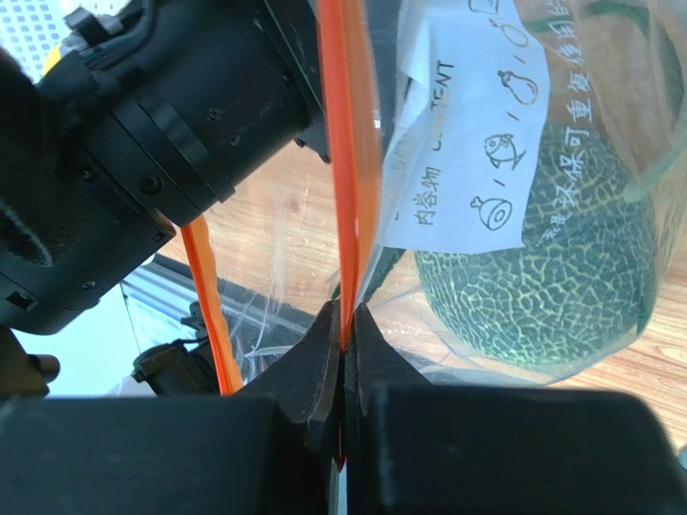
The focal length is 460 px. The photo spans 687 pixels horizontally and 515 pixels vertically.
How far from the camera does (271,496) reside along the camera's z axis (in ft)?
0.132

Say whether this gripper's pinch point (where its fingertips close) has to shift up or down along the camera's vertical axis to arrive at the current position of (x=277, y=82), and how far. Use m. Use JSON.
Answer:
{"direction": "up", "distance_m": 0.068}

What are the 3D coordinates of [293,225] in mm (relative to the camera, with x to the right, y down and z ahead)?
(-48, -31, 443)

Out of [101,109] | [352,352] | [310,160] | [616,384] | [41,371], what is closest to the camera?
[352,352]

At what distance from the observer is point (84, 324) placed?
0.747 m

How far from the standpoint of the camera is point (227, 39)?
129 millimetres

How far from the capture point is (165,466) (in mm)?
31

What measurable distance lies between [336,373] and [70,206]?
0.277 feet

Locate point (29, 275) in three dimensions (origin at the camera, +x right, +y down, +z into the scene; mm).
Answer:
(-86, 5, 126)

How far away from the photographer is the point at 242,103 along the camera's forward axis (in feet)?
0.438

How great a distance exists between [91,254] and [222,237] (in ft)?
1.311

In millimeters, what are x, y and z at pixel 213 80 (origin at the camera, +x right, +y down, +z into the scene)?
(-37, -50, 129)

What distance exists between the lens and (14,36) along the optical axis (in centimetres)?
52.4

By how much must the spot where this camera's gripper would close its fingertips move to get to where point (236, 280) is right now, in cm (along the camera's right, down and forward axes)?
(-12.5, 1.0, 39.3)

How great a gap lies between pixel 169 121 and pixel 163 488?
0.381ft

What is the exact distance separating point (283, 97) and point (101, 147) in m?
0.053

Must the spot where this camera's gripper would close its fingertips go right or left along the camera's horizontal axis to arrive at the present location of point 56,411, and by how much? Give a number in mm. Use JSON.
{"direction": "left", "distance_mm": 20}

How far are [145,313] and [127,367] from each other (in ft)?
0.450

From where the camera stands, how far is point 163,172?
0.430 feet

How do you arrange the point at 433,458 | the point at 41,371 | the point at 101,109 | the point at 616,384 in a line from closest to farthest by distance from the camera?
the point at 433,458 → the point at 101,109 → the point at 41,371 → the point at 616,384

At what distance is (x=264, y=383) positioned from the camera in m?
0.084

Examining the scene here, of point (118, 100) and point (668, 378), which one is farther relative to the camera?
point (668, 378)

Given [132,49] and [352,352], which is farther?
[132,49]

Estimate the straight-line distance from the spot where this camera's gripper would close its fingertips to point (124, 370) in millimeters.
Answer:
785

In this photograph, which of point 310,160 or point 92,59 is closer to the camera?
point 92,59

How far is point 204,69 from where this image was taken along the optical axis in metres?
0.128

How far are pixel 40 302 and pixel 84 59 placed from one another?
70mm
